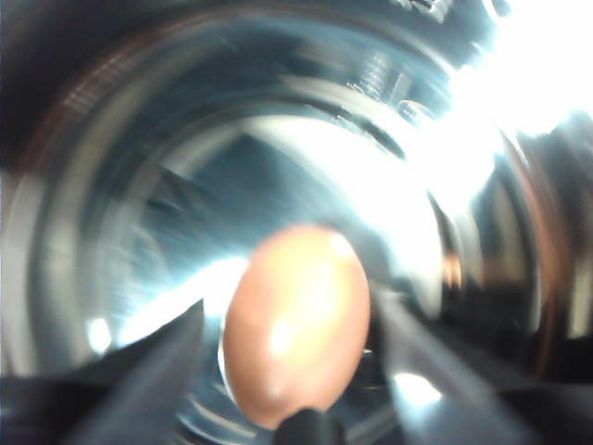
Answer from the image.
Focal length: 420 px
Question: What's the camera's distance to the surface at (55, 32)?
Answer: 126 millimeters

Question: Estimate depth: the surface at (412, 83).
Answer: 143 millimeters

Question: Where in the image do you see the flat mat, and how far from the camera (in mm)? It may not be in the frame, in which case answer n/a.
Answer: n/a

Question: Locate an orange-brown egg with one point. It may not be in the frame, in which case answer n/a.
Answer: (296, 324)

